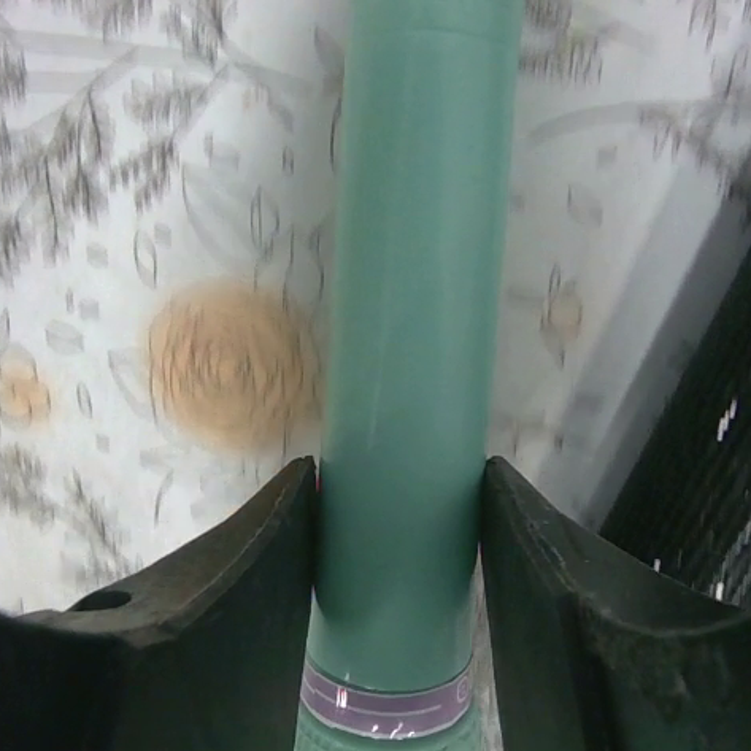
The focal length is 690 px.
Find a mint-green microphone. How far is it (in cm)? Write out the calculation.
Position in the image: (431, 70)
Edges: (328, 375), (490, 384)
Size in pixels = √((490 − 328)² + (384 − 375)²) = 162 px
Physical size ≈ 3.0 cm
Distance = focal length × physical size / size in pixels = 690 × 3.0 / 162 = 12.8 cm
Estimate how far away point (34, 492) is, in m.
0.168
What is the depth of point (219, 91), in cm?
14.6
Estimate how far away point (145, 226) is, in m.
0.153
